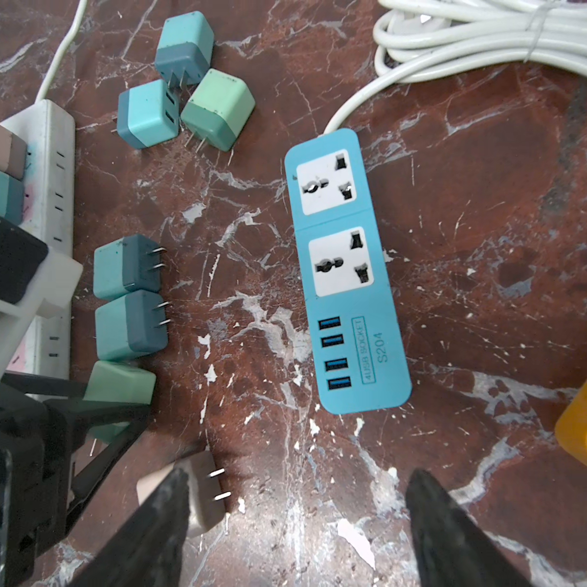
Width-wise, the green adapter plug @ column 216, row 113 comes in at 1.8 inches.
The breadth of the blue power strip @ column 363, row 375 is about 1.9 inches.
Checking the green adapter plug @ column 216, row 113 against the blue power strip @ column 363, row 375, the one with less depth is the blue power strip.
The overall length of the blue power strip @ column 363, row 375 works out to 6.2 inches.
